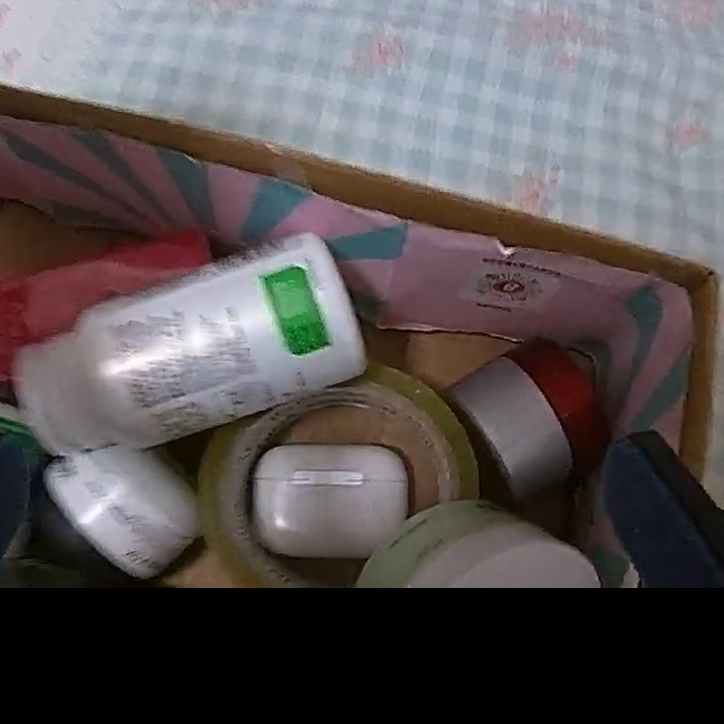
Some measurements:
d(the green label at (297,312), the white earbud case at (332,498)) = 8 cm
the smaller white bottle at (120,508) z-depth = 20 cm
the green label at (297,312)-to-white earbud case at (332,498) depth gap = 4 cm
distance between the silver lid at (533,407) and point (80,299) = 16 cm
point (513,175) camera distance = 29 cm
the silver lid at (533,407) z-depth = 21 cm
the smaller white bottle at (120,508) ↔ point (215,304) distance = 7 cm
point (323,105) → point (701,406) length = 20 cm
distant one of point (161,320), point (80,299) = Point (80,299)
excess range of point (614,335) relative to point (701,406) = 6 cm
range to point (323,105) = 30 cm
